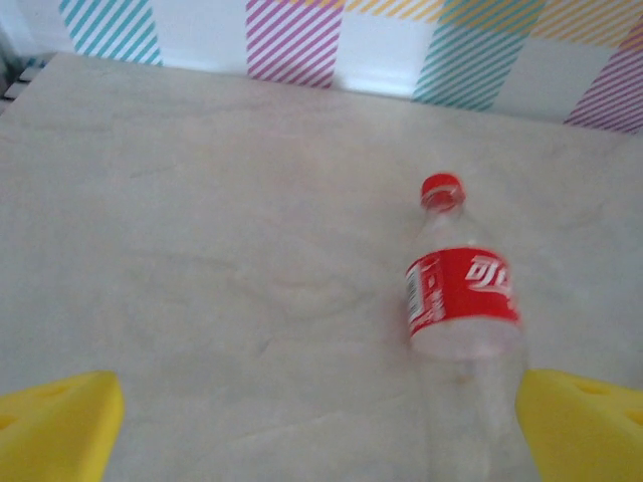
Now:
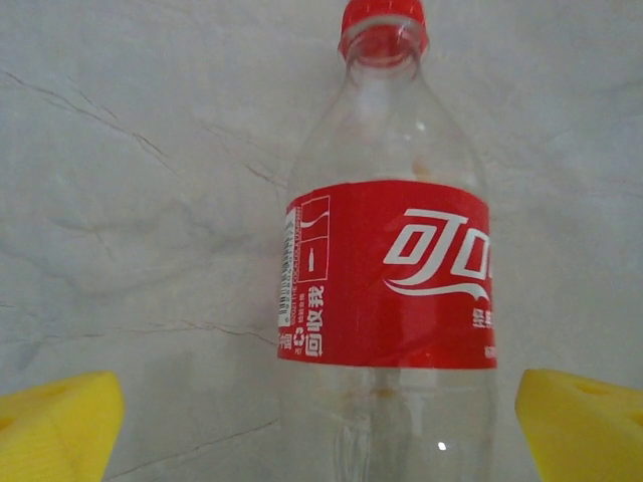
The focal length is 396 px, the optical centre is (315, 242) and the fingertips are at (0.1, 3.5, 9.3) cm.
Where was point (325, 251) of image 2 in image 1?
[438, 276]
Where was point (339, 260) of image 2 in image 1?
[446, 278]
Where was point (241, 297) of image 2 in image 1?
[374, 325]
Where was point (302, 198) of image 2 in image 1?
[421, 259]
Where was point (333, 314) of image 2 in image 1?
[448, 299]
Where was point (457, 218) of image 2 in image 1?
[496, 262]
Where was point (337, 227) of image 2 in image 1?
[443, 265]
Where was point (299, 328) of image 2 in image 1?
[428, 312]
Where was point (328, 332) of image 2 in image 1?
[447, 305]
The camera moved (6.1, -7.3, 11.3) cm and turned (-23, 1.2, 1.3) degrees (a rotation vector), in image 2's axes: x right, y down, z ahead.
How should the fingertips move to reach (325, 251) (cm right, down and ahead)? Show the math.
Match in image 1: (438, 276)
Lens distortion: small
Corrected for the turn = (438, 276) rotated by (23, -1.2, -1.3) degrees = (434, 110)
Shift in y = 110 - 251 = -141 px
Pixels from centre = 110 - 242 = -132 px
Depth = (focal length * move down - pixels from centre * move ahead) / shift = (396 * (-7.3) - (-132) * 11.3) / (-141) = (-2890.8 - (-1491.6)) / (-141) = -1399.2 / (-141) = 9.9 cm
Right of the camera = (x - centre x) * depth / focal length = (325 - 315) * 9.9 / 396 = 0.2 cm
Down from the camera = (y - centre y) * depth / focal length = (251 - 242) * 9.9 / 396 = 0.2 cm
Offset = (right, down, depth) - fingertips = (0.2, 0.2, 9.9) - (0.1, 3.5, 9.3) = (0.1, -3.3, 0.6) cm
Is that point where the fingertips would close? no
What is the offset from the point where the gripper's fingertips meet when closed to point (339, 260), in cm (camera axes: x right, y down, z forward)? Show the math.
Match in image 1: (446, 278)
Lens distortion: small
Corrected for the turn = (446, 278) rotated by (23, -1.2, -1.3) degrees = (442, 112)
Shift in y = 112 - 260 = -148 px
Pixels from centre = 112 - 242 = -130 px
Depth = (focal length * move down - pixels from centre * move ahead) / shift = (396 * (-7.3) - (-130) * 11.3) / (-148) = (-2890.8 - (-1469)) / (-148) = -1421.8 / (-148) = 9.6 cm
Right of the camera = (x - centre x) * depth / focal length = (339 - 315) * 9.6 / 396 = 0.6 cm
Down from the camera = (y - centre y) * depth / focal length = (260 - 242) * 9.6 / 396 = 0.4 cm
Offset = (right, down, depth) - fingertips = (0.6, 0.4, 9.6) - (0.1, 3.5, 9.3) = (0.5, -3.1, 0.3) cm
Is that point where the fingertips would close? no
